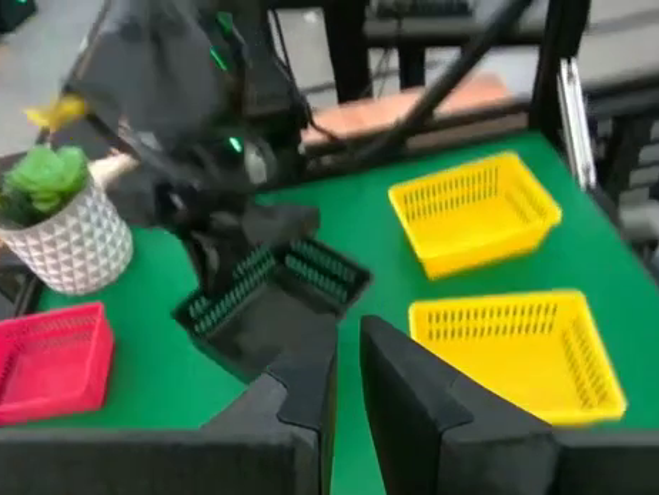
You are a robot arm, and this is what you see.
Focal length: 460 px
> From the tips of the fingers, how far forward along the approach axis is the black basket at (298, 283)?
32.1 cm
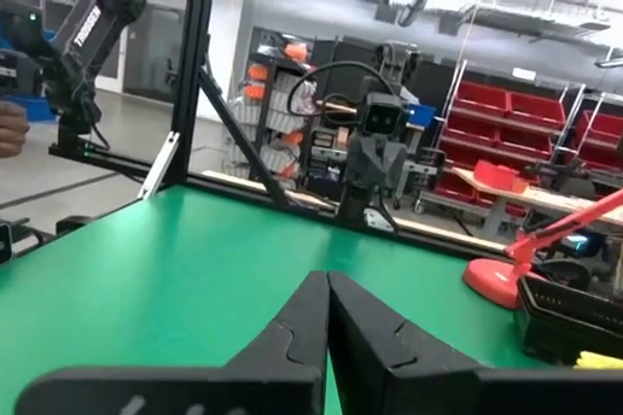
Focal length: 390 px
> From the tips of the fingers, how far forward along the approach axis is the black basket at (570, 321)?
25.1 cm
